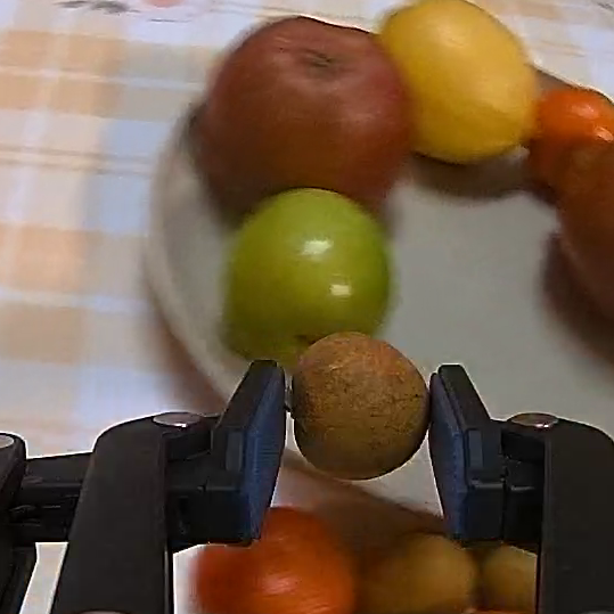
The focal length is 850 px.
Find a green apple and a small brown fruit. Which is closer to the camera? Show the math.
Green apple: pixel (310, 261), depth ≈ 21.1 cm
Small brown fruit: pixel (360, 394), depth ≈ 14.3 cm
Compare the depths: 14.3 < 21.1
Closer: small brown fruit
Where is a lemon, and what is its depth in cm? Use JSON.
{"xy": [468, 75], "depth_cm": 27.8}
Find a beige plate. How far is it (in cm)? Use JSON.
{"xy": [481, 292], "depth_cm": 26.9}
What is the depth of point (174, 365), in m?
0.23
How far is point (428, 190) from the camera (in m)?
0.29
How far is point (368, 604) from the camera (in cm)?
17.9
